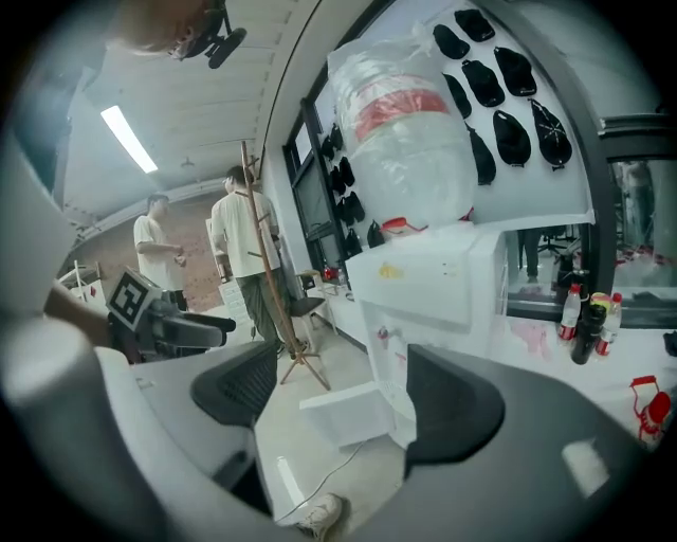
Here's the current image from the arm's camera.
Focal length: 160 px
Input: Depth of the point at (436, 259) from the viewer?
Output: 0.19 m
Input: Between the point at (289, 343) and the point at (223, 288), what's closest to the camera?
Output: the point at (289, 343)
Input: As seen in the photo, which lies farther from the camera: the point at (346, 233) or the point at (412, 301)?
Output: the point at (346, 233)
Input: is the point at (316, 338) behind the point at (204, 241) depth-wise
(yes/no)
Output: no
